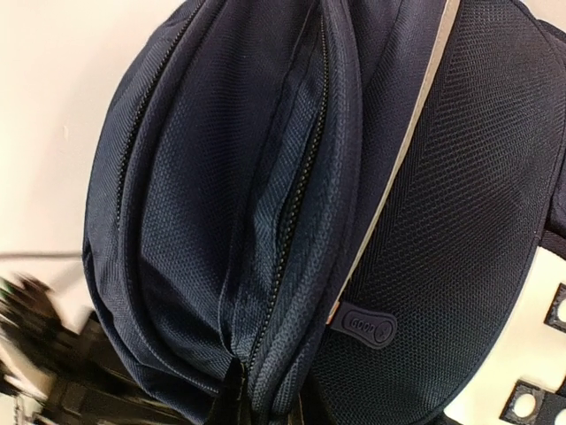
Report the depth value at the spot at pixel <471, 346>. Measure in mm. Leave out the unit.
129
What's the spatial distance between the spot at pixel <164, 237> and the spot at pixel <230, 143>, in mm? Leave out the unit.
37
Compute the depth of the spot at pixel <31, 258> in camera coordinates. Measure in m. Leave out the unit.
0.498
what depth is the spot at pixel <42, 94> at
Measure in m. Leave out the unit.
0.436
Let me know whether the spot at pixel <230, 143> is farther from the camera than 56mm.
yes
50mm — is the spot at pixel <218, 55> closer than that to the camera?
no
